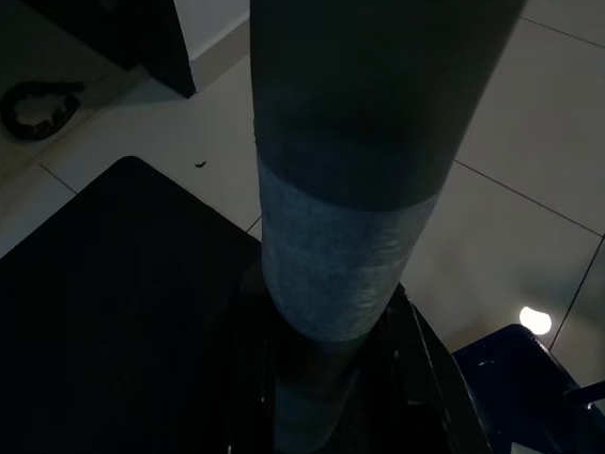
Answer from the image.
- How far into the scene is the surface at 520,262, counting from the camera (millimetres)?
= 858
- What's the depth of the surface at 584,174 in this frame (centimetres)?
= 93.3
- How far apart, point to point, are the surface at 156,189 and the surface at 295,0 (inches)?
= 35.7
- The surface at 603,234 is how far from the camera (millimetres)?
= 877
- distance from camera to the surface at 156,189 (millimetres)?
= 940
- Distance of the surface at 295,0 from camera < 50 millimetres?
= No
